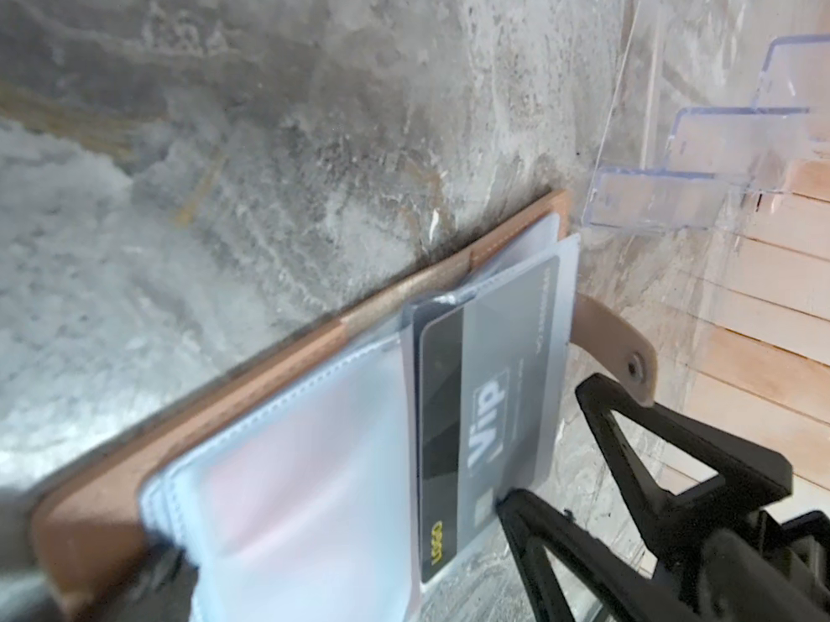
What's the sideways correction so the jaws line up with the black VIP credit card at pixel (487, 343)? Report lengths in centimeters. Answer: Right: 1.3 cm
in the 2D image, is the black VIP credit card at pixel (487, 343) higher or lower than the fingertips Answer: Higher
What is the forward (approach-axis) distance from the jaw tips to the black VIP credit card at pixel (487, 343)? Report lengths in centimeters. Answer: Approx. 6.9 cm
